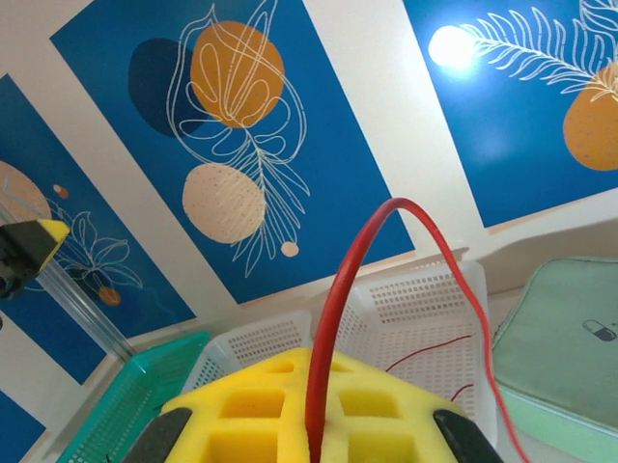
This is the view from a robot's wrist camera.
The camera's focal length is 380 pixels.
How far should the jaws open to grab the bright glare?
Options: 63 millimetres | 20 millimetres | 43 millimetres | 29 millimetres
63 millimetres
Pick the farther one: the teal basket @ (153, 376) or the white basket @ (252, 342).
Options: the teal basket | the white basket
the teal basket
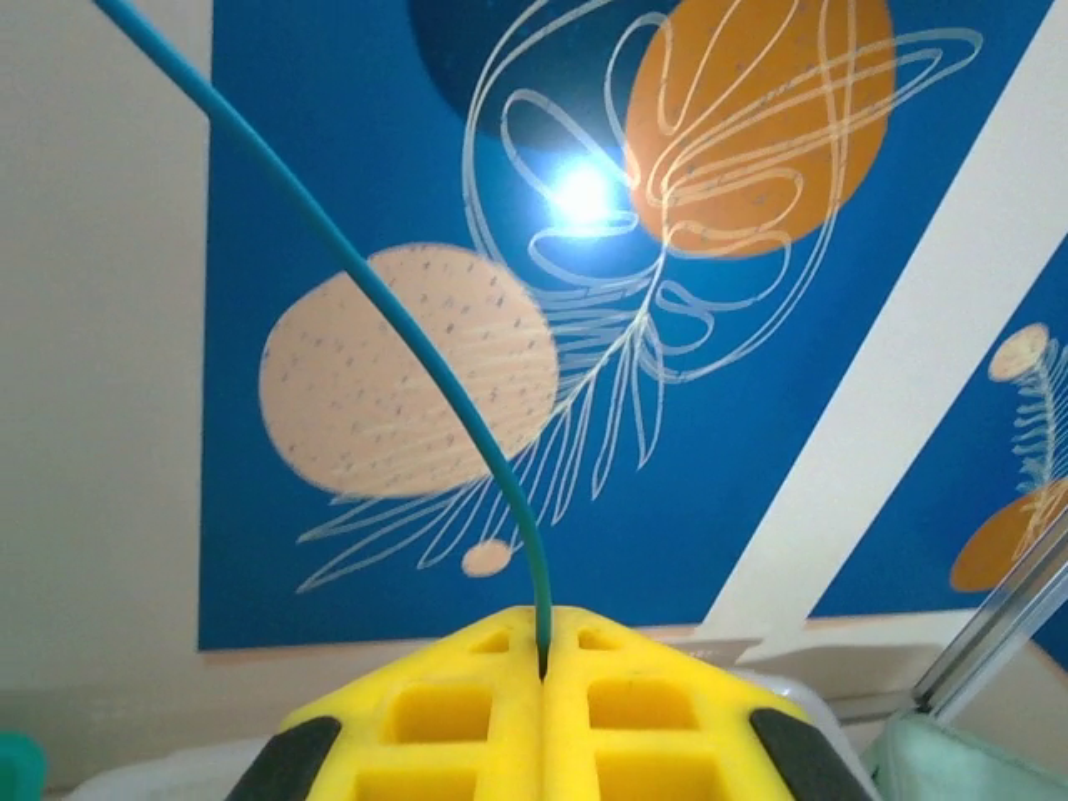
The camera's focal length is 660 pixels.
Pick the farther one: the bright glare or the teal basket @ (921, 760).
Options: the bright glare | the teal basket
the teal basket
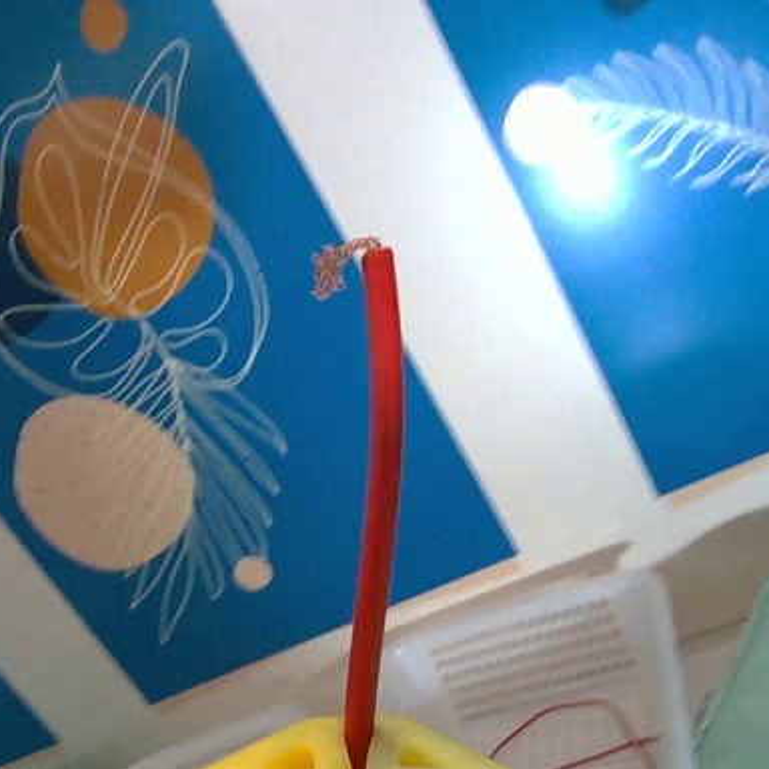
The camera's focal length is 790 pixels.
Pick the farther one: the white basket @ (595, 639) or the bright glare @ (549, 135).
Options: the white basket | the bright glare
the white basket
